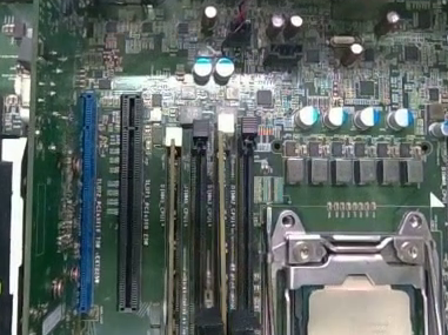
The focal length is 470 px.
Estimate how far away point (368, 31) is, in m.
0.210
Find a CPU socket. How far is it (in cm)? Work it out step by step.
Position in the image: (356, 309)
Opposite edges: (268, 301), (442, 302)
Span in the image = √((442 - 268)² + (302 - 301)²) = 174 px
Physical span ≈ 7.6 cm
Depth = focal length × physical span / span in the image = 470 × 7.6 / 174 = 20.5 cm
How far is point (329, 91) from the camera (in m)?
0.207
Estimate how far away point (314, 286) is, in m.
0.196
